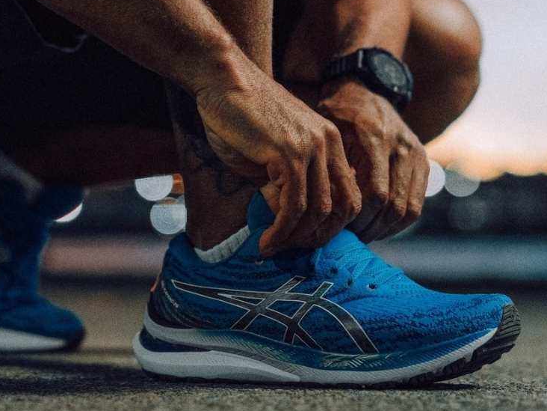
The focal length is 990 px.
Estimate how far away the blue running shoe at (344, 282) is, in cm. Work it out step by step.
Edge pixels: (147, 299), (521, 323)
True size across the line of sight ≈ 36.1 cm
Size in pixels = √((521 − 147)² + (323 − 299)²) = 375 px
Depth = focal length × true size ÷ size in pixels = 990 × 36.1 ÷ 375 = 95.3 cm
